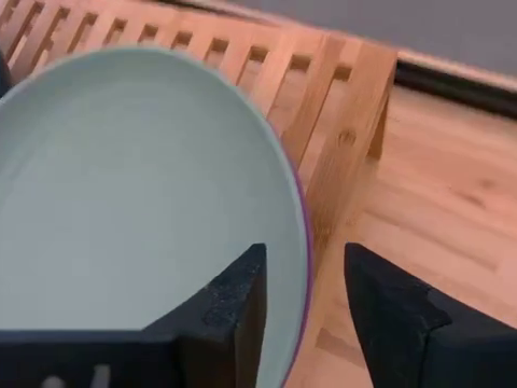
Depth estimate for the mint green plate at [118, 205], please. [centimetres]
18.1 cm
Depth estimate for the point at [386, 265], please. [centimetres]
8.6 cm
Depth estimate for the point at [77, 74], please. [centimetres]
17.5 cm
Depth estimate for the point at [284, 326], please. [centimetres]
12.6 cm
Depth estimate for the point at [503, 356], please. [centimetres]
4.2 cm
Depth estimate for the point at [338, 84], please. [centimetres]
19.3 cm
